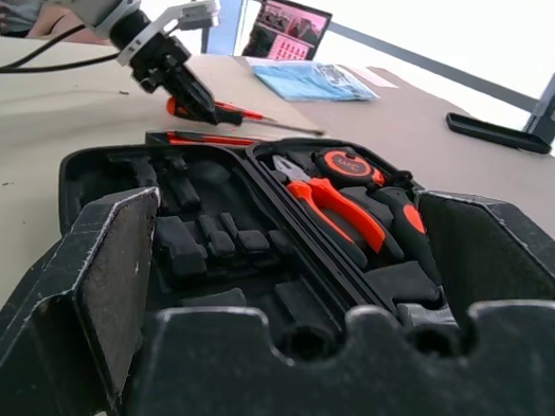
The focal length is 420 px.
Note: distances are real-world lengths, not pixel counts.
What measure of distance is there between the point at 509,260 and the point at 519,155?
66.4 cm

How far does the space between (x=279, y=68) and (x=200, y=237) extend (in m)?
0.500

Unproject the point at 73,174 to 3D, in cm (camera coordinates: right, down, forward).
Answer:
(-14.2, -2.4, 28.6)

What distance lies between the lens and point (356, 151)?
1.391ft

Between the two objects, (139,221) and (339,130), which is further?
(339,130)

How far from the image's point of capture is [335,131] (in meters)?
0.544

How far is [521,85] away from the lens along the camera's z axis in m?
0.879

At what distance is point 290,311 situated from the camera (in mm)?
233

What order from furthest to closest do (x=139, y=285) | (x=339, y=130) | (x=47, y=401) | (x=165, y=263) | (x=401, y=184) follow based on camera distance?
(x=339, y=130) > (x=401, y=184) > (x=165, y=263) > (x=139, y=285) > (x=47, y=401)

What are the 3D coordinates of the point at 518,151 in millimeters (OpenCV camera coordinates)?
(368, -87, 648)

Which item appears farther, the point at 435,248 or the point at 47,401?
the point at 435,248

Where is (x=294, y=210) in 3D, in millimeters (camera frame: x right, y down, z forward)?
(12, 1, 296)

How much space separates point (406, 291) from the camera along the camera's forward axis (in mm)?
258

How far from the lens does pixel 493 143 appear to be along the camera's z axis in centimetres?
65.8

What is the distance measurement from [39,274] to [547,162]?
73.0cm

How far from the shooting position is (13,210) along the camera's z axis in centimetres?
27.4

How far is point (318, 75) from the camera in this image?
2.274ft

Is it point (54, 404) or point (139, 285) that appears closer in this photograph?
point (54, 404)

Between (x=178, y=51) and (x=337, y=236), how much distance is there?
249 mm

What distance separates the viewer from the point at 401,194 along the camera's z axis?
1.158 ft

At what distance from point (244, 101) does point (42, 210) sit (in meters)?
0.340

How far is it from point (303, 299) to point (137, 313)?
0.173 m

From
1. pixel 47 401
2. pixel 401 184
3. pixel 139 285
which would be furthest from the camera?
pixel 401 184
